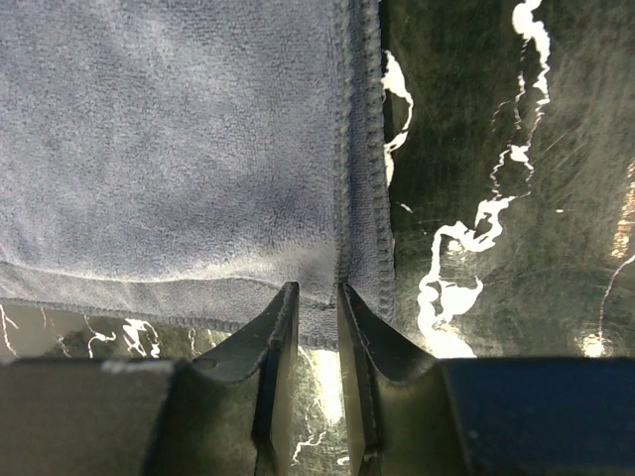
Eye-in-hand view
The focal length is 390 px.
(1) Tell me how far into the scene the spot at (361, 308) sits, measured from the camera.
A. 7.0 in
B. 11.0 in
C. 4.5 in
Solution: C. 4.5 in
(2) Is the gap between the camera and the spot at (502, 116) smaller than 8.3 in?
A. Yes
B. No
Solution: A. Yes
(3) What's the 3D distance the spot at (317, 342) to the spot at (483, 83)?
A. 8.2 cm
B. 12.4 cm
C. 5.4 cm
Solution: B. 12.4 cm
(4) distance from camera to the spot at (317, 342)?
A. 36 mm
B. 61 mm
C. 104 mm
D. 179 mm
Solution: D. 179 mm
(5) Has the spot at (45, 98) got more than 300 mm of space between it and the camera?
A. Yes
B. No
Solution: B. No
